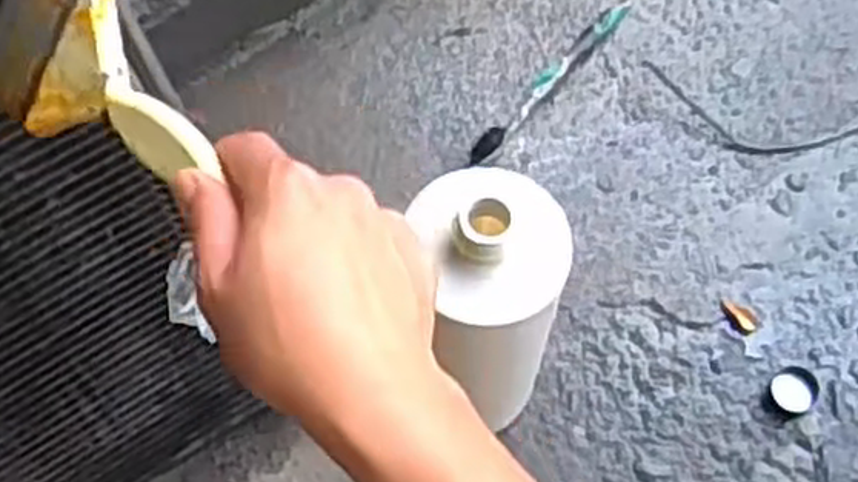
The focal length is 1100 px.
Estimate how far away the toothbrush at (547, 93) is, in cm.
75.8
